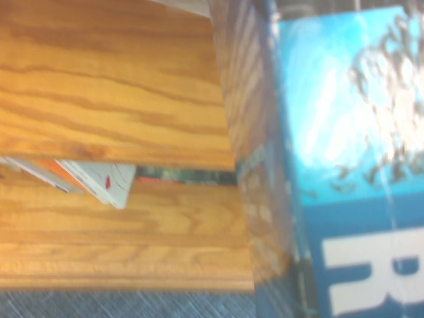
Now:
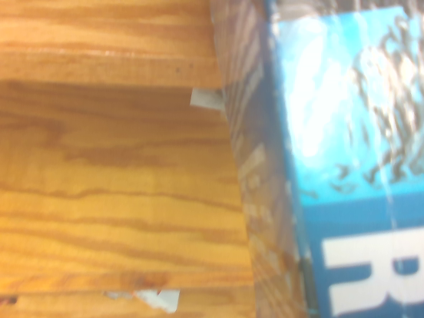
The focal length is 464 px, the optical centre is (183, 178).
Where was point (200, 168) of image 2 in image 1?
[144, 57]
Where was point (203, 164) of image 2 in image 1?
[147, 54]
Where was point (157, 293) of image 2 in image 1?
[106, 188]
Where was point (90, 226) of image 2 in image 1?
[34, 98]
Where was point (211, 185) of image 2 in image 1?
[153, 73]
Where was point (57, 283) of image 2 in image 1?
[1, 145]
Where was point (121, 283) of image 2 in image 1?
[61, 151]
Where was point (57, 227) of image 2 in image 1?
[3, 97]
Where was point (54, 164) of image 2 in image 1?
[2, 39]
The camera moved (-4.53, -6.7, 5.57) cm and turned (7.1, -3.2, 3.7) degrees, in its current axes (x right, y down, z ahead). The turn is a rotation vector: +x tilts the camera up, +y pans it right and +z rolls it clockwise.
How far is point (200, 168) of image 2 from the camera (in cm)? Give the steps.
In image 1: (144, 57)
Lens distortion: small
Corrected for the turn = (144, 57) rotated by (-7.1, 3.2, -3.7) degrees = (165, 119)
Shift in y = 119 - 168 = -49 px
Pixels from centre = 119 - 178 = -59 px
Depth = (focal length * move down - pixels from centre * move ahead) / shift = (464 * (-6.7) - (-59) * 5.57) / (-49) = (-3108.8 - (-328.63)) / (-49) = -2780.17 / (-49) = 56.7 cm
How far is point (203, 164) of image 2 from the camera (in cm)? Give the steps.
In image 1: (147, 54)
Lens distortion: small
Corrected for the turn = (147, 54) rotated by (-7.1, 3.2, -3.7) degrees = (168, 116)
Shift in y = 116 - 164 = -48 px
Pixels from centre = 116 - 178 = -62 px
Depth = (focal length * move down - pixels from centre * move ahead) / shift = (464 * (-6.7) - (-62) * 5.57) / (-48) = (-3108.8 - (-345.34)) / (-48) = -2763.46 / (-48) = 57.6 cm
